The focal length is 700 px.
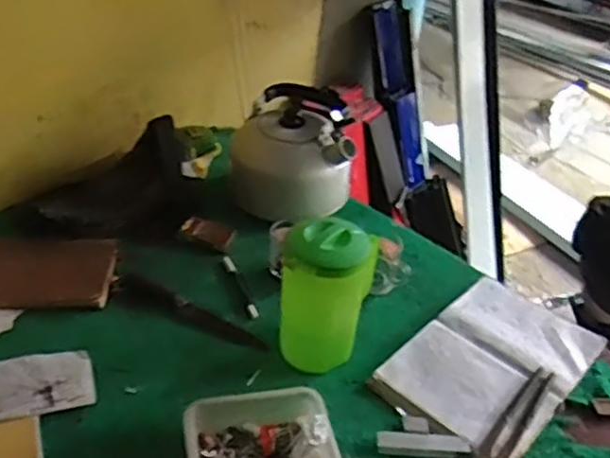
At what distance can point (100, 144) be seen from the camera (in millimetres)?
1283

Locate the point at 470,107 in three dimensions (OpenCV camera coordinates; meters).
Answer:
(0.318, -0.233, 1.362)

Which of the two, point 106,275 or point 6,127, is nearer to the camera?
point 106,275

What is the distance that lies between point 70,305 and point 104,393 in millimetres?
178

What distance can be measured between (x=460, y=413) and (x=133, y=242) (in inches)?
22.32

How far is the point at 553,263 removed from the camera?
229.7cm

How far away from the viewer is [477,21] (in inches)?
50.98

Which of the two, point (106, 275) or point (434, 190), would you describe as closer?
point (106, 275)

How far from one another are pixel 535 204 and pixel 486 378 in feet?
6.04

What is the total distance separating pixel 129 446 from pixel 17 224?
429 millimetres

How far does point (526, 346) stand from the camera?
3.362ft

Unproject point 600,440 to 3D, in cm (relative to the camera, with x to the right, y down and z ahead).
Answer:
(38.5, 27.6, 93.0)

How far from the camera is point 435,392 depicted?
942mm

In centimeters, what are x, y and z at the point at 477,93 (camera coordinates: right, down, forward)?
(32.7, -25.8, 134.9)

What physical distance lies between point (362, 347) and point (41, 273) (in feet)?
1.62

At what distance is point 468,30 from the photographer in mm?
1270

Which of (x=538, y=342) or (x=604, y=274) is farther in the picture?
(x=604, y=274)

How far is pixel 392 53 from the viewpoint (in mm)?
1712

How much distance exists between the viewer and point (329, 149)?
46.66 inches

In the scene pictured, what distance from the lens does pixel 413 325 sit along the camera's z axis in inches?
41.87

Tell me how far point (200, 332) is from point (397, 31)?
0.99 m

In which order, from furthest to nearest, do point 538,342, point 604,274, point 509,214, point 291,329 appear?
point 509,214 → point 604,274 → point 538,342 → point 291,329

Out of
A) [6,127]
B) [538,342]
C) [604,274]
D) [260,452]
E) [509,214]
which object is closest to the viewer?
[260,452]
